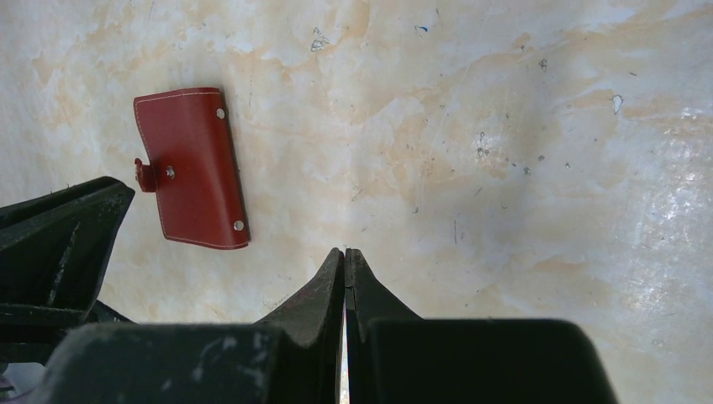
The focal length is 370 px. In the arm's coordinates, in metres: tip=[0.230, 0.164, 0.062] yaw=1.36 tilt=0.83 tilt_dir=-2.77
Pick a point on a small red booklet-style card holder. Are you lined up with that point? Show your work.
Small red booklet-style card holder: at (189, 174)
Spot straight below the gripper: (398, 226)
Gap right in the picture: about -0.142 m
Gap up in the picture: about 0.021 m
Picture right, in the arm's axes = (cos(yaw), sin(yaw)) = (cos(1.36), sin(1.36)) = (0.209, 0.978)
Picture up, in the arm's axes = (-sin(yaw), cos(yaw)) = (-0.978, 0.209)
Move = gap right * picture right + gap up * picture up = -0.142 * (0.209, 0.978) + 0.021 * (-0.978, 0.209) = (-0.050, -0.134) m
Goal = tip + move = (0.230, 0.164) + (-0.050, -0.134) = (0.180, 0.030) m
Distance to move = sqrt((-0.050)^2 + (-0.134)^2) = 0.143 m
Lined up (within 0.02 m)? 0.143 >= 0.02, so no
